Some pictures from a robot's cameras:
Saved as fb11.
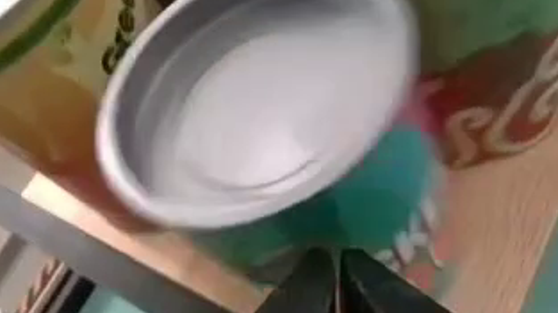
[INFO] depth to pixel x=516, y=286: 6 in.
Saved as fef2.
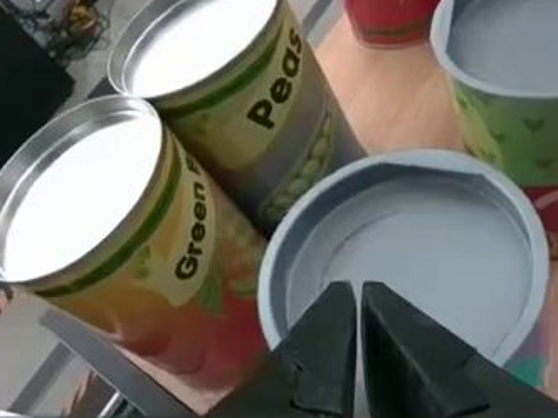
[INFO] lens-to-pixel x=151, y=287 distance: 6 in.
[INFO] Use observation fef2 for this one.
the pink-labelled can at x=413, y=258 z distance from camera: 5 in.
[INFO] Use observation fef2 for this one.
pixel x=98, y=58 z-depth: 102 in.
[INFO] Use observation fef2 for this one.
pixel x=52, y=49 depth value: 108 in.
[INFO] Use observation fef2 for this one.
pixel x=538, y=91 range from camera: 5 in.
